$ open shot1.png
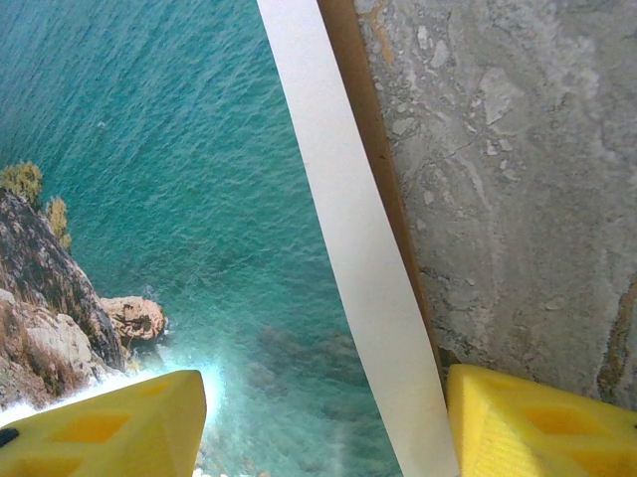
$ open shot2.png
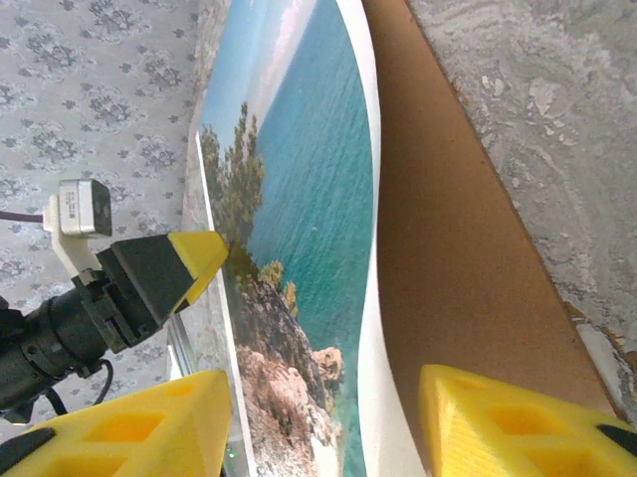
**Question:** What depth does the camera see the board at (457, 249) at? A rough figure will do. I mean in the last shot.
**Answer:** 138 mm

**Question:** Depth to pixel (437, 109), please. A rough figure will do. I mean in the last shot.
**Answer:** 145 mm

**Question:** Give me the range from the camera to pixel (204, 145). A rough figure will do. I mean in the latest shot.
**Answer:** 442 mm

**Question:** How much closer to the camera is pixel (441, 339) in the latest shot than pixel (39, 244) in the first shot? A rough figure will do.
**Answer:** 38 mm

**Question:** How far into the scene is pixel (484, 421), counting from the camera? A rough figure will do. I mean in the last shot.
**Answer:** 65 mm

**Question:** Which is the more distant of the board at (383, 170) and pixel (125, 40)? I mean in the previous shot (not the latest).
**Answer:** Pixel (125, 40)

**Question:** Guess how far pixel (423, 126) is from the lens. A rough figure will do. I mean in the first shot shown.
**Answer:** 90 mm

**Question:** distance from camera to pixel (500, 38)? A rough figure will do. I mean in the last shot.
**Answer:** 124 mm

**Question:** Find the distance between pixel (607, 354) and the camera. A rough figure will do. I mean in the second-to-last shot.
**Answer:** 79 mm

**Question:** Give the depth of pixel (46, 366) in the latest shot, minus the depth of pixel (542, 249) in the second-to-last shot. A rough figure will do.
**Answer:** 187 mm

